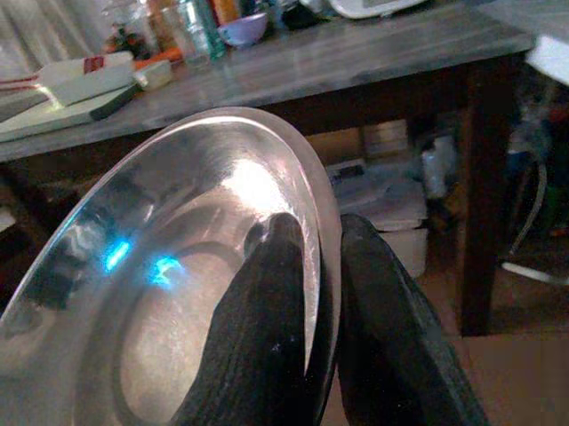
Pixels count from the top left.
Measured from the camera, the spot at pixel <187, 77> is 86.9 centimetres away.
The z-distance from the camera to the spot at pixel <168, 67> is 84.6 centimetres.
Relative to the camera, the spot at pixel <515, 345> is deeper than the spot at pixel <148, 411> by 72.1 centimetres.
With the spot at pixel <223, 311> set to zero depth, the spot at pixel <177, 63> sits at 99.1 centimetres.
Going straight from the spot at pixel <103, 93> to the spot at pixel <168, 67> covers 16.6 centimetres.
The spot at pixel <103, 93> is at a depth of 85.2 centimetres.
The spot at pixel <223, 311> and the spot at pixel <515, 345> are 102.0 centimetres apart.
